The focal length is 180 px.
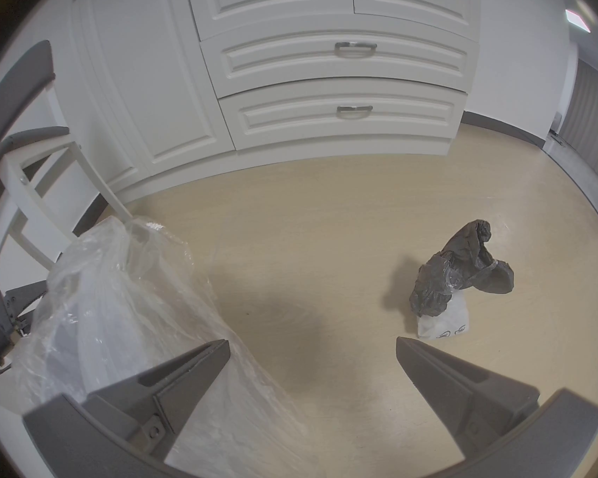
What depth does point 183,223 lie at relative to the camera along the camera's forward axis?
517 mm

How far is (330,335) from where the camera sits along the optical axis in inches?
10.65

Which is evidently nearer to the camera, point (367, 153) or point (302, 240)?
point (302, 240)

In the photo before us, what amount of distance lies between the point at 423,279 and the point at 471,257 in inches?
2.76

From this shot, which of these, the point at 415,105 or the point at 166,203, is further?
the point at 166,203

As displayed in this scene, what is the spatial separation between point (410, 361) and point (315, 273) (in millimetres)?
278

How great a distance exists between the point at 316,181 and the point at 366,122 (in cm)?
25.5

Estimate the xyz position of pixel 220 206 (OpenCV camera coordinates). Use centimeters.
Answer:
(-24.2, -10.3, 53.8)

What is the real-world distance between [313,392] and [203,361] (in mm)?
243

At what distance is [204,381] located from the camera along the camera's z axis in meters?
0.063

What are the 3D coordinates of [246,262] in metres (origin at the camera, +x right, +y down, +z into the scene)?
(-0.113, 0.051, 0.387)

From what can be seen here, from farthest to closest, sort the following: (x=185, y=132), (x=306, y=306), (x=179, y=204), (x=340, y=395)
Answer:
(x=179, y=204) > (x=185, y=132) > (x=306, y=306) > (x=340, y=395)

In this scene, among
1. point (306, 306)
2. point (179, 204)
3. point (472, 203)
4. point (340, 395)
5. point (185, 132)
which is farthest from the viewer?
point (179, 204)

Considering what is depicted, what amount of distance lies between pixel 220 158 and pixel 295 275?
534mm

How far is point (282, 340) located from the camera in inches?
10.94

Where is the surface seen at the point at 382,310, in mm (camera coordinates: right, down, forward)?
(144, 122, 281)

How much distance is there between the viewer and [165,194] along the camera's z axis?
671 mm

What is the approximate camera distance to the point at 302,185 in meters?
0.533

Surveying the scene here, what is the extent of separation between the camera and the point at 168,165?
60.4 centimetres

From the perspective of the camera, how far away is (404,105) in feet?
1.442

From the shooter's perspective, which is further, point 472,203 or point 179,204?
point 179,204

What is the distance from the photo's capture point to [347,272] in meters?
0.338

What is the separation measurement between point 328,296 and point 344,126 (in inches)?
20.25
